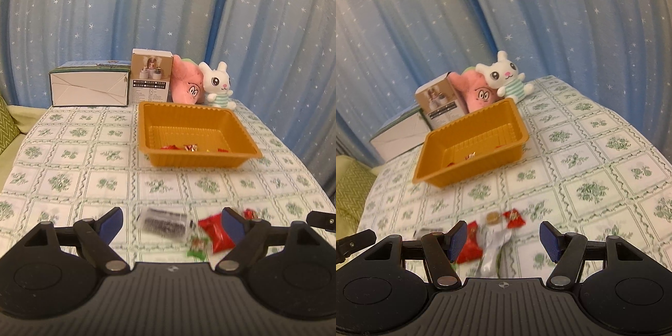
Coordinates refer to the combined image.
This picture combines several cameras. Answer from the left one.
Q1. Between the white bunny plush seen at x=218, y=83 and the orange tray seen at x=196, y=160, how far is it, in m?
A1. 0.347 m or so.

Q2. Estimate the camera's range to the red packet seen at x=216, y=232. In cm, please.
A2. It's about 27.8 cm away.

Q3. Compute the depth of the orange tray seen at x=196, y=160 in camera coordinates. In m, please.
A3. Maybe 0.400 m.

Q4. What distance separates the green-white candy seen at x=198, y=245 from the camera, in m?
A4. 0.273 m or so.

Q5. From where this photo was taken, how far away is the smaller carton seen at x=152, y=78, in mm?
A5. Looks like 575 mm.

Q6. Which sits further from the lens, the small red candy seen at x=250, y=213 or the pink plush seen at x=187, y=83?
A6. The pink plush lies farther out.

